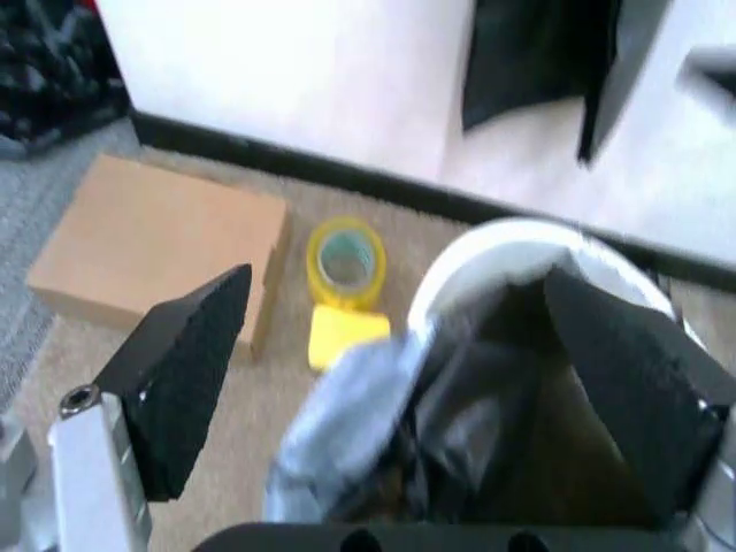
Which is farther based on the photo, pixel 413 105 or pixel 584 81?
pixel 413 105

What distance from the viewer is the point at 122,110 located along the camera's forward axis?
666 millimetres

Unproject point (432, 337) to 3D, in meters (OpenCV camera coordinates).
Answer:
(0.040, 0.027, 0.231)

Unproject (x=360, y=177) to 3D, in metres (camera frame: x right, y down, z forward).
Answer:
(-0.012, -0.129, 0.636)

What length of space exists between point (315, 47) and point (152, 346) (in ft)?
1.606

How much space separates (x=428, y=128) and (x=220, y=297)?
506mm

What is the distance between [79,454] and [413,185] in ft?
1.967

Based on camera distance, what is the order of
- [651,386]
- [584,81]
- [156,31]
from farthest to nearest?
[156,31] > [584,81] > [651,386]

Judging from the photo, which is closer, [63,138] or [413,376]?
[413,376]

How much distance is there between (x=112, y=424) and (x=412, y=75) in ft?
1.670

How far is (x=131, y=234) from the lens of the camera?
0.510 meters

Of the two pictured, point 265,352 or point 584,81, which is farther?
point 265,352

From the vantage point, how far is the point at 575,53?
1.323 feet

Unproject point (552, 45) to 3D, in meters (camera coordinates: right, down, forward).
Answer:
(0.197, -0.186, 0.396)

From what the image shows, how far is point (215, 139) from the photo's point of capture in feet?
2.071

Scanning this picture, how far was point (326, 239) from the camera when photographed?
1.878 ft

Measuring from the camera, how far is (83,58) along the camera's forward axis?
2.116 feet

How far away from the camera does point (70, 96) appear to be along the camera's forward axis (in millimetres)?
629

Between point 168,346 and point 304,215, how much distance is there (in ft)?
1.832

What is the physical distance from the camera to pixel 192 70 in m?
0.559

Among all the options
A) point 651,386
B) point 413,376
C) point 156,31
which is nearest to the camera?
point 651,386

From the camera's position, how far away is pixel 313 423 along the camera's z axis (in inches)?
8.88

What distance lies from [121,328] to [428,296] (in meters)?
0.426
